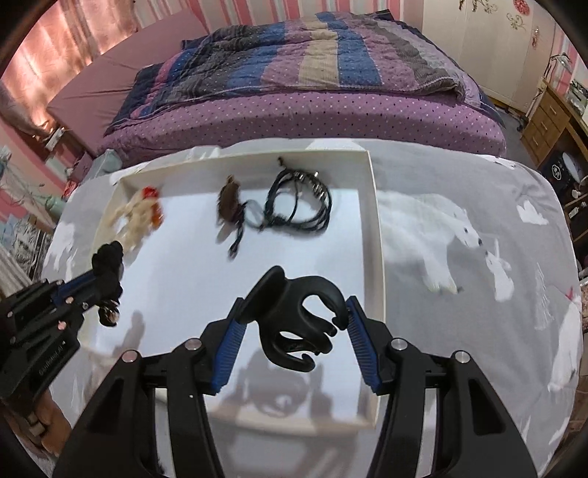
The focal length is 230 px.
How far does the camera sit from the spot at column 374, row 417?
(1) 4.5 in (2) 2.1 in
(1) 4.5 in

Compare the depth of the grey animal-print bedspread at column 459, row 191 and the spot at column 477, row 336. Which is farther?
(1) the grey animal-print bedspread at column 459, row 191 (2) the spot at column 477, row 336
(1) the grey animal-print bedspread at column 459, row 191

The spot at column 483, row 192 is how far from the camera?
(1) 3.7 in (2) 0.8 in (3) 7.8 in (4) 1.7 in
(3) 7.8 in

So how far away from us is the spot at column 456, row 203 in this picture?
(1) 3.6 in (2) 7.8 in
(2) 7.8 in

